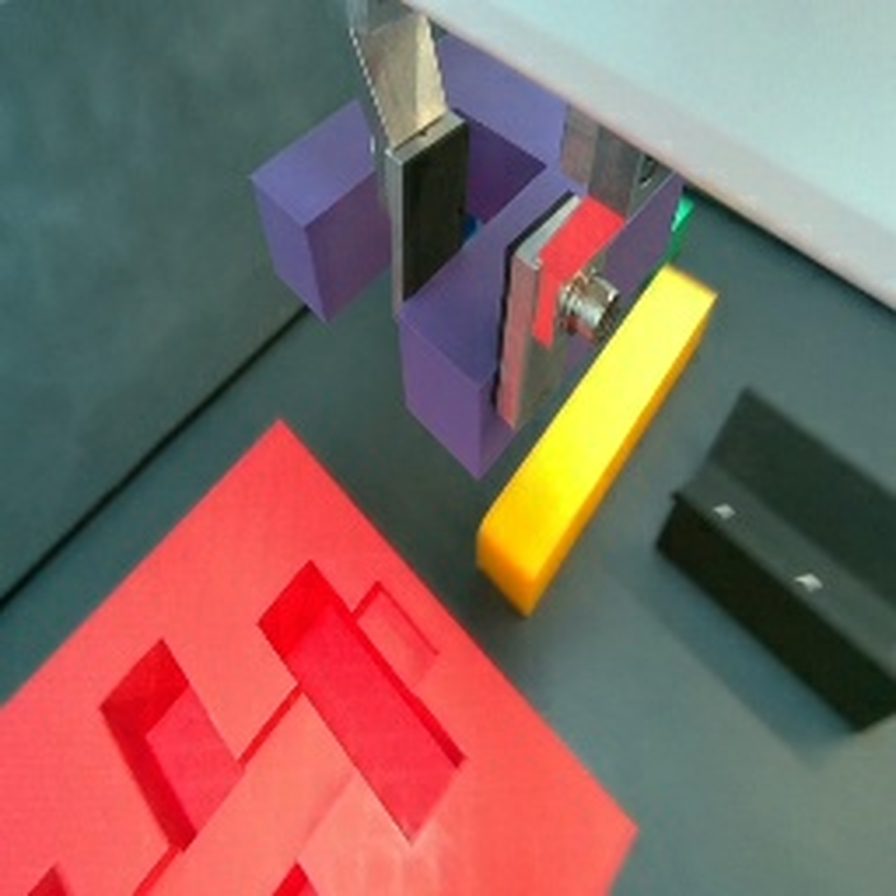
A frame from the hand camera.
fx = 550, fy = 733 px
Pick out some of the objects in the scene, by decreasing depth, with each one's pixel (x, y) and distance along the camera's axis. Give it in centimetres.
green block: [684, 211], 40.1 cm
black plastic bracket: [775, 526], 31.8 cm
yellow rectangular block: [523, 540], 28.9 cm
red board with slots: [271, 701], 24.4 cm

